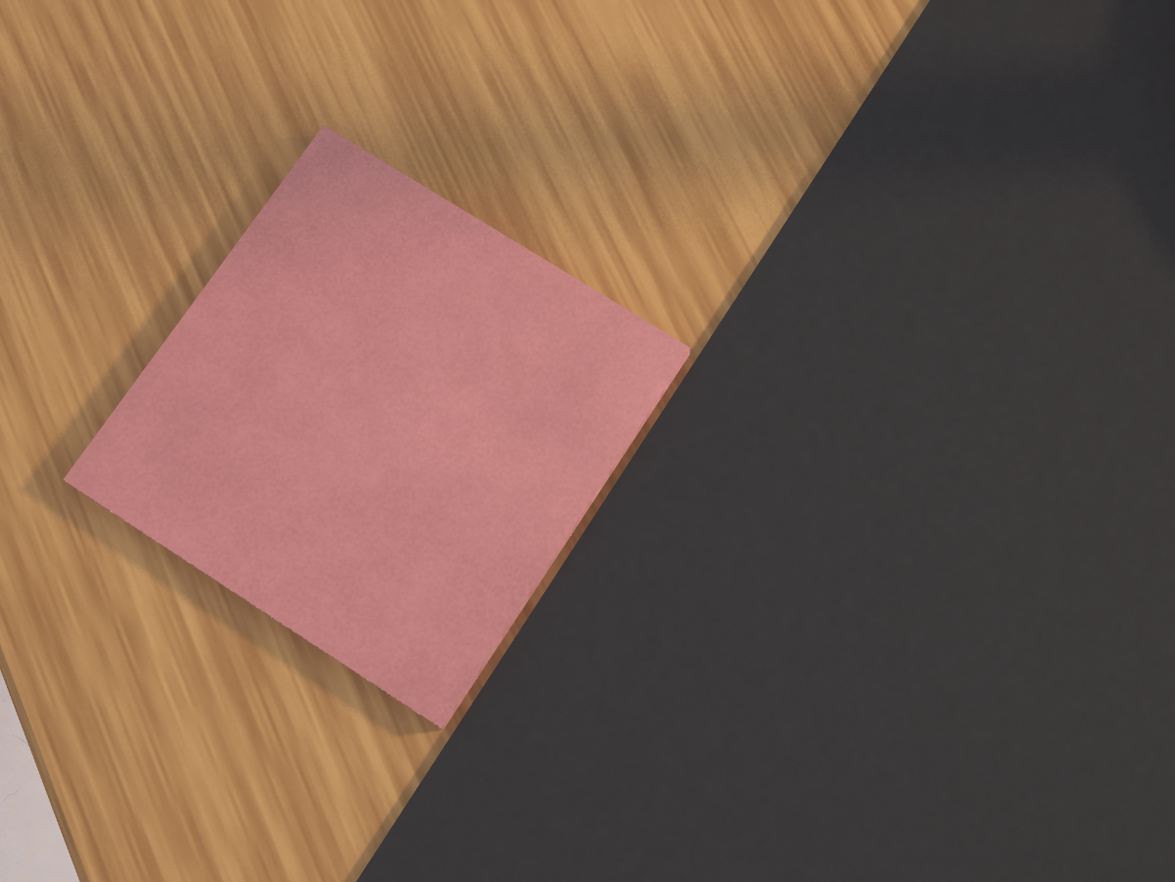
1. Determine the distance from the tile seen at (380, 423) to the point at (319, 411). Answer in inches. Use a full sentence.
distance from the tile seen at (380, 423) to the point at (319, 411) is roughly 0.4 in
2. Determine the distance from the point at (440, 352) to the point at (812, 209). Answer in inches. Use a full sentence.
distance from the point at (440, 352) to the point at (812, 209) is roughly 2.9 in
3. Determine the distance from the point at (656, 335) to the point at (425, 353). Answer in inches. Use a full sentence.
distance from the point at (656, 335) to the point at (425, 353) is roughly 1.6 in
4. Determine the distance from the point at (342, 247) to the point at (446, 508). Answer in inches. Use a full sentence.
distance from the point at (342, 247) to the point at (446, 508) is roughly 2.1 in
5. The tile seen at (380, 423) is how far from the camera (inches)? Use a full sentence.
The camera is separated from the tile seen at (380, 423) by 12.6 in.
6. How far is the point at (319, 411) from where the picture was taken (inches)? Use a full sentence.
The estimated depth of the point at (319, 411) from the camera is 12.6 in.
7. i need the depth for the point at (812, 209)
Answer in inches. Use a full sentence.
The image puts the point at (812, 209) at a depth of 13.1 in.
